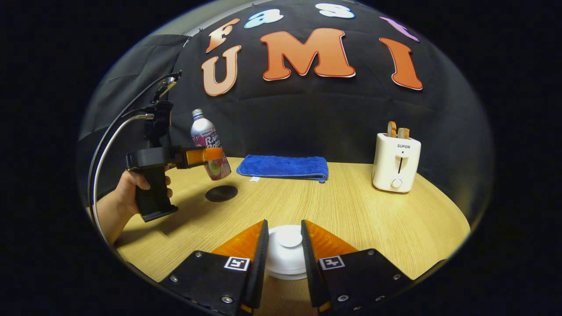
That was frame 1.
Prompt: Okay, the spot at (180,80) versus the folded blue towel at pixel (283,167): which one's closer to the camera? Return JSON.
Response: {"answer": "folded blue towel at pixel (283,167)"}

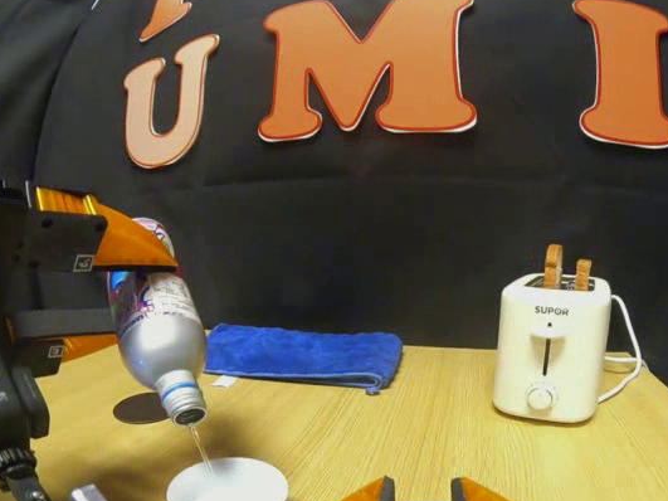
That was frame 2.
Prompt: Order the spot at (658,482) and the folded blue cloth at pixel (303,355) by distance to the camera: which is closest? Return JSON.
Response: {"answer": "spot at (658,482)"}

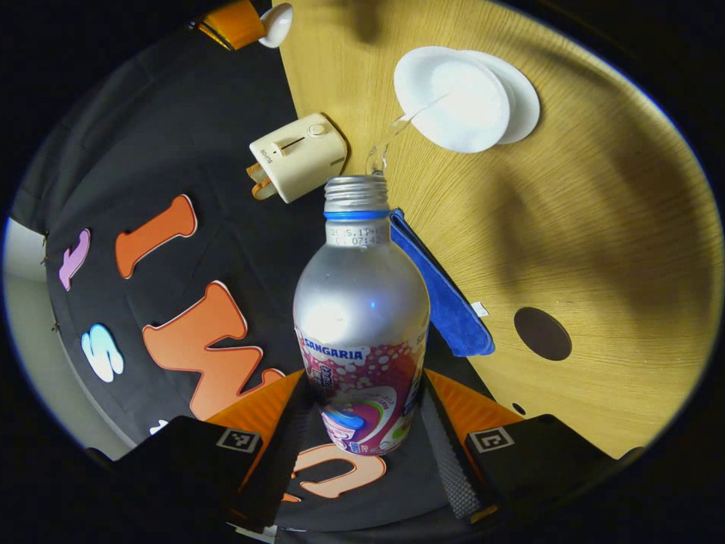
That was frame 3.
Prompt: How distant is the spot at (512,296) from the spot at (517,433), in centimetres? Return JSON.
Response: {"answer_cm": 23.4}

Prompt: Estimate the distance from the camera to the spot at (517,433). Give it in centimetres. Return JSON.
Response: {"answer_cm": 5.6}

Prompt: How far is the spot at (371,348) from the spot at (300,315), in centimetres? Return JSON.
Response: {"answer_cm": 3.3}

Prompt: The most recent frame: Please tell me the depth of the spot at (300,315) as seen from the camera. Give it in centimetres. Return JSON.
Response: {"answer_cm": 9.6}

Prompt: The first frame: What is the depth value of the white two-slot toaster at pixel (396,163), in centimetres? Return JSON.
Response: {"answer_cm": 26.7}

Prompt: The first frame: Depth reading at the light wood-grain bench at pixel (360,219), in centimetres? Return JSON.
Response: {"answer_cm": 22.6}

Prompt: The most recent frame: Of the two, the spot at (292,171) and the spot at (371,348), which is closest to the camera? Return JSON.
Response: {"answer": "spot at (371,348)"}

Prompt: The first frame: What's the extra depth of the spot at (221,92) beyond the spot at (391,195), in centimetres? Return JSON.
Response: {"answer_cm": 30.3}

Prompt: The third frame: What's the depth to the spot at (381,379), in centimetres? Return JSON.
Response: {"answer_cm": 9.4}

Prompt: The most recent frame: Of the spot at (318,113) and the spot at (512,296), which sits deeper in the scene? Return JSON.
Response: {"answer": "spot at (318,113)"}

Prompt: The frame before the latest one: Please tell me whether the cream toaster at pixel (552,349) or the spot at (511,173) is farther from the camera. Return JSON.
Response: {"answer": "spot at (511,173)"}

